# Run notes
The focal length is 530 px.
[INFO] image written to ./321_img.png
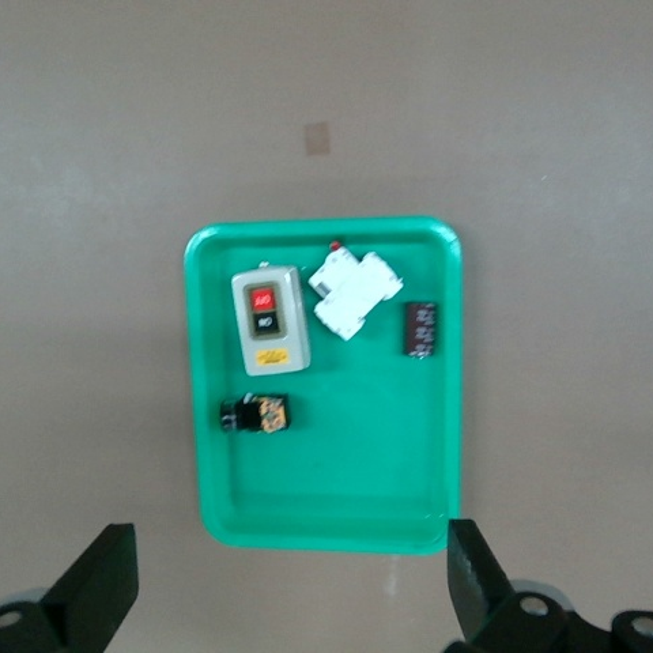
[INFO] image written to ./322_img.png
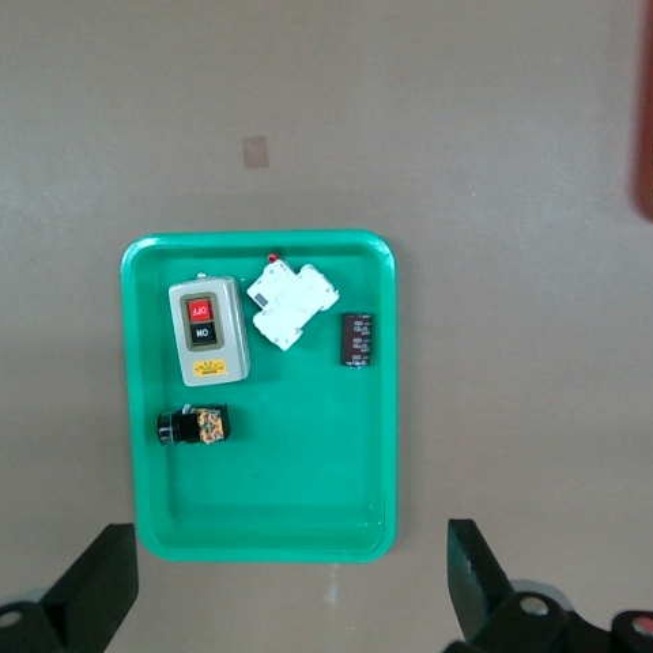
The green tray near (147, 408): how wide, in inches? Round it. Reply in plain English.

Side to side, the width of the green tray near (147, 408) is about 10 inches.

